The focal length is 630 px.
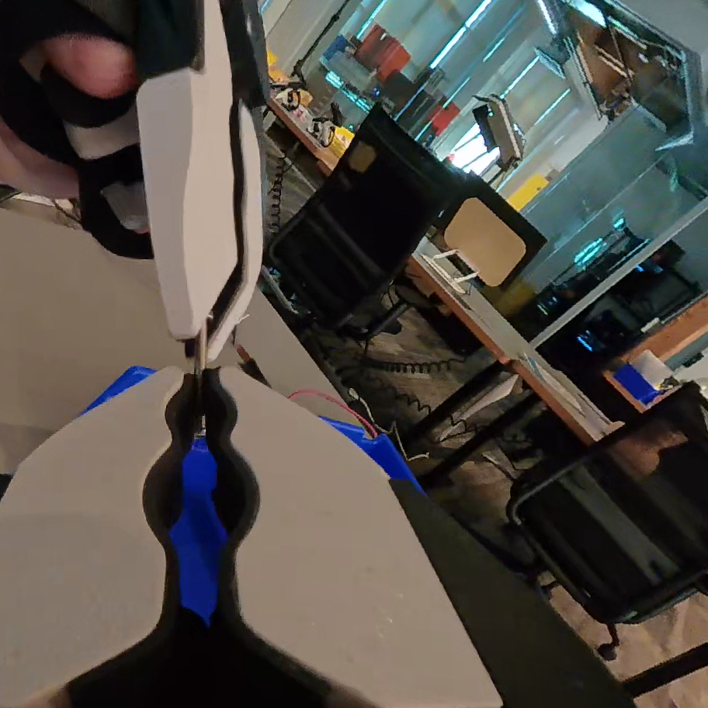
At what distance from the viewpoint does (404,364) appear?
2783 mm

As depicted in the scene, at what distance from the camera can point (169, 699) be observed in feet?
0.987

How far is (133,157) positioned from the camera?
0.541 feet

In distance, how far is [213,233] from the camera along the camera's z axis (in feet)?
0.463

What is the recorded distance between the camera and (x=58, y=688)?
0.056 meters

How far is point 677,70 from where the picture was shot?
6.000 m

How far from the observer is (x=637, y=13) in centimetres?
528.2

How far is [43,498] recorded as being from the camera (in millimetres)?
80

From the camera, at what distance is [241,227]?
16.5 cm
